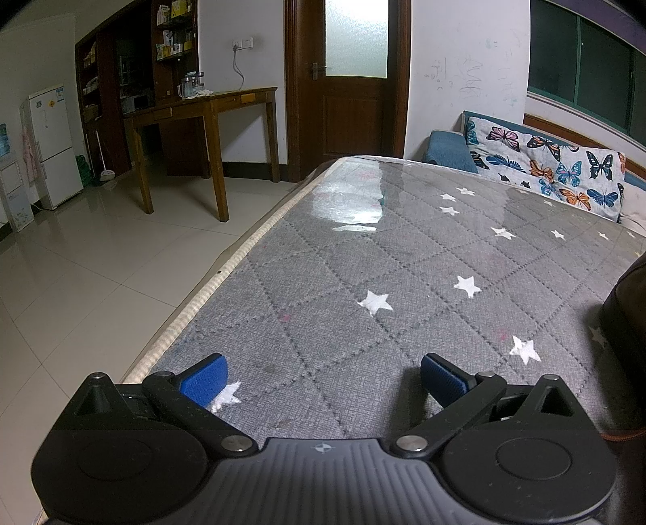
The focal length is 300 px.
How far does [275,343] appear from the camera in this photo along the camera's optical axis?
0.177 m

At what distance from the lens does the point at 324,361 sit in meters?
0.166

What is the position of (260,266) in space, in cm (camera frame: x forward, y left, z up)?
(24.0, 5.2, 1.4)

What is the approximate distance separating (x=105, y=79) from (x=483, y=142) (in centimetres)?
397.4

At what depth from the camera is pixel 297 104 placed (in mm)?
1880

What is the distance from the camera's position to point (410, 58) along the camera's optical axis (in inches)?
56.74

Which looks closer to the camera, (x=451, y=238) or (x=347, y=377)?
(x=347, y=377)

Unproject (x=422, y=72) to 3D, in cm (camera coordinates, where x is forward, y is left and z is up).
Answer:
(147.7, -61.6, 133.4)

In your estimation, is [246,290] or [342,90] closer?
[246,290]

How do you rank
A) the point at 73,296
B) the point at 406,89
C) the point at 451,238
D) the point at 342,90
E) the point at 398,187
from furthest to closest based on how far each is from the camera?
the point at 342,90, the point at 406,89, the point at 73,296, the point at 398,187, the point at 451,238

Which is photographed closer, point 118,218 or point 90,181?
point 118,218

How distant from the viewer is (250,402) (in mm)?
144

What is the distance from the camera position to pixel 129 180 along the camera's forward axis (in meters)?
2.752

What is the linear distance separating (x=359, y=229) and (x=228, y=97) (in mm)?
1600

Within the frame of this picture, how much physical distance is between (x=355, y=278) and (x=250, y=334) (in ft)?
0.295

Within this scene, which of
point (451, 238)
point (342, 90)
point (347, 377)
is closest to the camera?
point (347, 377)

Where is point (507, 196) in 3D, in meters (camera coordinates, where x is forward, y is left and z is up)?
(0.391, -0.284, 0.137)

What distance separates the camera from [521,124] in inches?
55.76

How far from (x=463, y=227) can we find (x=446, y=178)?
17.3 cm

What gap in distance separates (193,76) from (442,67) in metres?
1.702

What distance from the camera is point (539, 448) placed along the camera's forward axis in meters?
0.046

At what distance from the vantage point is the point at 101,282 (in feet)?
4.301

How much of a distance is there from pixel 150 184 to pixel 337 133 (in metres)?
1.863
